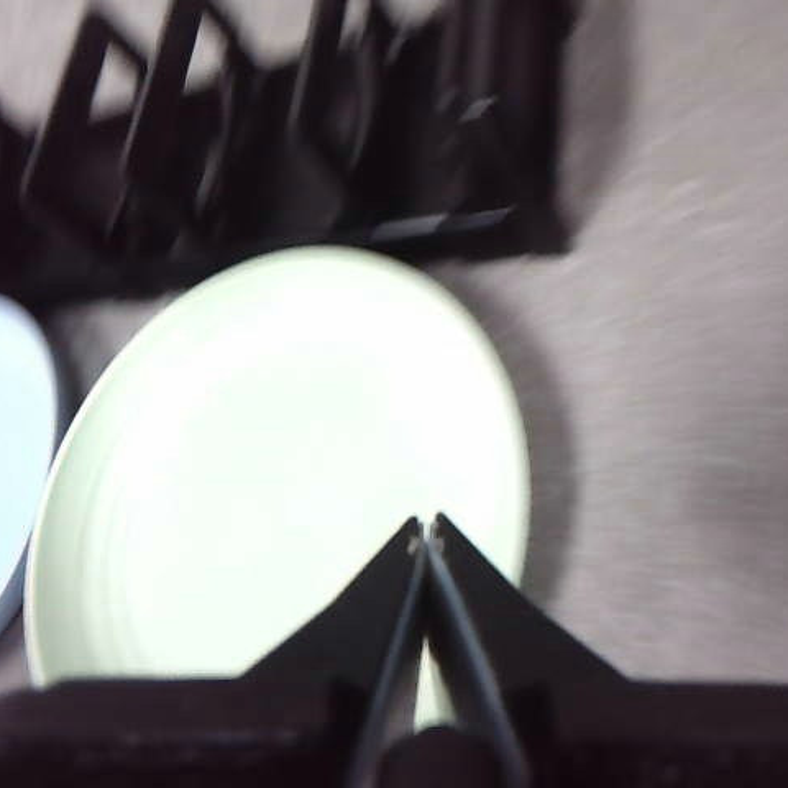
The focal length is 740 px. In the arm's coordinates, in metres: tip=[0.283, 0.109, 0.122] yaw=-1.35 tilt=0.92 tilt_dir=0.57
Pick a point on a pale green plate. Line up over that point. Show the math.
Pale green plate: at (314, 401)
Going straight down, the gripper lands at: (587, 658)
Gap right in the picture ~ -0.099 m
Gap up in the picture ~ 0.101 m
Picture right, in the arm's axes = (cos(yaw), sin(yaw)) = (cos(-1.35), sin(-1.35)) = (0.219, -0.976)
Picture up, in the arm's axes = (-sin(yaw), cos(yaw)) = (0.976, 0.219)
Move = gap right * picture right + gap up * picture up = -0.099 * (0.219, -0.976) + 0.101 * (0.976, 0.219) = (0.077, 0.119) m
Target = tip + move = (0.283, 0.109) + (0.077, 0.119) = (0.360, 0.228) m
Length of the move = sqrt(0.077**2 + 0.119**2) = 0.142 m
Lined up before moving (within 0.02 m)? 0.142 >= 0.02, so no
